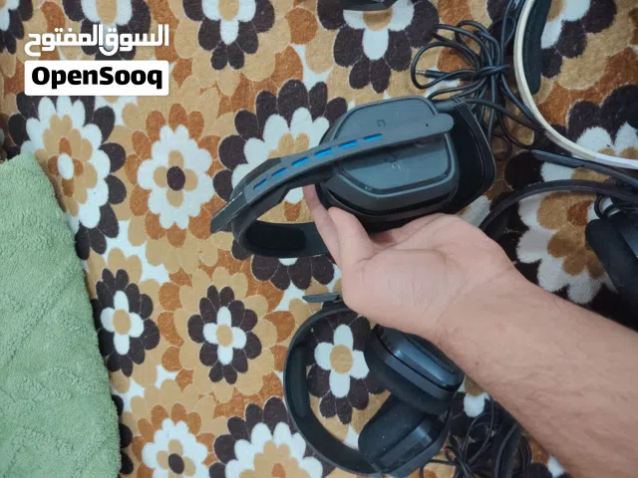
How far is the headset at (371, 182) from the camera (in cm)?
38.5
